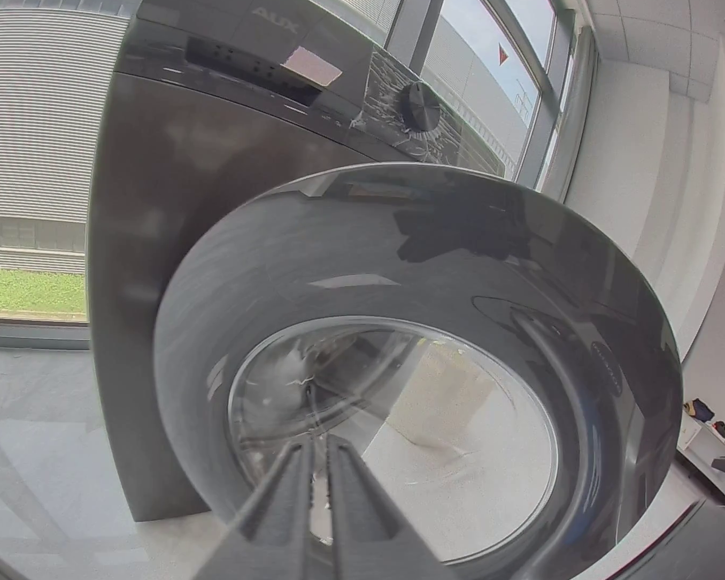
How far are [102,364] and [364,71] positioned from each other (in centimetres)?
39.8

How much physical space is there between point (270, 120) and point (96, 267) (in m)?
0.197

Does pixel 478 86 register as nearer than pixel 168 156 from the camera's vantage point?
No

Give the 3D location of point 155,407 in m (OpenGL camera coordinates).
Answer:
(-0.240, -0.143, -0.256)

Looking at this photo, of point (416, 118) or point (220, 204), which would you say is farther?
point (416, 118)

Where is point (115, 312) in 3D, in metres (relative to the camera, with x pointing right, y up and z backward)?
(-0.223, -0.022, -0.192)

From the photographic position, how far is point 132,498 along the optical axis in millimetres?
292

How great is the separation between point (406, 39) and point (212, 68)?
1.032 metres

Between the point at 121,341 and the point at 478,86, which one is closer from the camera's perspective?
the point at 121,341

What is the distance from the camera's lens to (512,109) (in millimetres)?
1530

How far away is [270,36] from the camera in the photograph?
167mm

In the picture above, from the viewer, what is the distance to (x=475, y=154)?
15.87 inches

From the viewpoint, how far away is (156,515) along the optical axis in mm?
347

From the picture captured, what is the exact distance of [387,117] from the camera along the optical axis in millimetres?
269

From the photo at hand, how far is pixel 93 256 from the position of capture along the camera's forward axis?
0.533 ft

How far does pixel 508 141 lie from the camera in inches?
64.15

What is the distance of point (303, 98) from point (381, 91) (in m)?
0.090

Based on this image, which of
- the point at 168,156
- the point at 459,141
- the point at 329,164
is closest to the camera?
the point at 168,156

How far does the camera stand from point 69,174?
0.466 meters

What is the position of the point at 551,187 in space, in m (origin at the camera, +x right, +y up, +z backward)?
(1.477, 0.767, -1.902)

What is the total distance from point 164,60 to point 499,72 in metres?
1.865

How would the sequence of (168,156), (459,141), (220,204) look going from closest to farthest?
1. (168,156)
2. (220,204)
3. (459,141)
